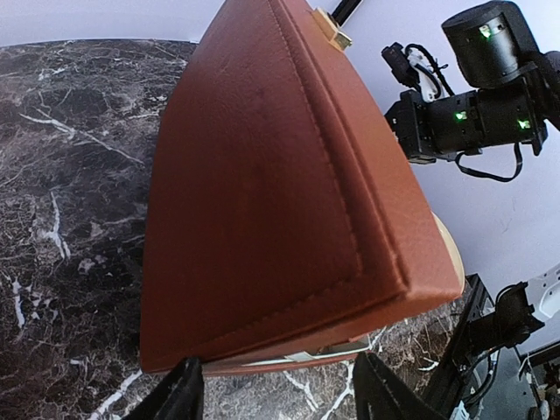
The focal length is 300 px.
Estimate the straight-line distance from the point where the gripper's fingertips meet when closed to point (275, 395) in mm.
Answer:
188

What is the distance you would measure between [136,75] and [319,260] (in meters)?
0.428

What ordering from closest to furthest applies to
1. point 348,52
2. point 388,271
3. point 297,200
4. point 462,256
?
point 388,271
point 297,200
point 462,256
point 348,52

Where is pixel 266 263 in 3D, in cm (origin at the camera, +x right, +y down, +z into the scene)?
(-0.2, 1.4, 7.9)

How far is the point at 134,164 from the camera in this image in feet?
0.984

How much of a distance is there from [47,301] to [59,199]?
0.321 feet

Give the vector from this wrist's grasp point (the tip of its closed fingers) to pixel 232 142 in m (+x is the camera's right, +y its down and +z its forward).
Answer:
(-0.019, -0.082, 0.026)

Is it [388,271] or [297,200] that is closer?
[388,271]

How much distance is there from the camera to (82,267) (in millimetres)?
218

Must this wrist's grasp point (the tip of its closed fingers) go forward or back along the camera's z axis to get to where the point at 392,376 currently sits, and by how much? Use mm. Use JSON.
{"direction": "back", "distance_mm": 21}

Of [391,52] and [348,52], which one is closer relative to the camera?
[391,52]

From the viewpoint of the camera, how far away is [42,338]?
0.555ft

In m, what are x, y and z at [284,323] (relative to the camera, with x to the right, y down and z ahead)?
(0.003, 0.026, 0.067)

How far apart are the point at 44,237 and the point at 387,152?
0.269 metres

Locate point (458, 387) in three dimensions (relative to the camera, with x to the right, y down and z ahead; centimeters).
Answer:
(29.9, 28.2, 36.0)

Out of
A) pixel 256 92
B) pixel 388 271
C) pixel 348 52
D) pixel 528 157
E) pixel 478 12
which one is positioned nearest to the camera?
pixel 388 271

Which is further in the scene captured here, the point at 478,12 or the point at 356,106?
the point at 478,12

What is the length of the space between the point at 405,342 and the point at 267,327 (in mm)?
372

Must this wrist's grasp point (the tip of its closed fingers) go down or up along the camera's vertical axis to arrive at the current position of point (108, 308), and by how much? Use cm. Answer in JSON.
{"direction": "down", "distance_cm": 2.5}

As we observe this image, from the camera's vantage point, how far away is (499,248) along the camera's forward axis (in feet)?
1.813

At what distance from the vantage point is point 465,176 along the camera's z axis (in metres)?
0.576

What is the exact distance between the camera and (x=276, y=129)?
91mm

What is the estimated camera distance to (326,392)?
0.872ft

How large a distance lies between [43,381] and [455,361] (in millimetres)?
528

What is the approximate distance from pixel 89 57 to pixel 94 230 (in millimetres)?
288

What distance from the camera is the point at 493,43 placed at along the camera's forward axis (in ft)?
0.519

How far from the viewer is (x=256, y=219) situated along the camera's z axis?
8.8cm
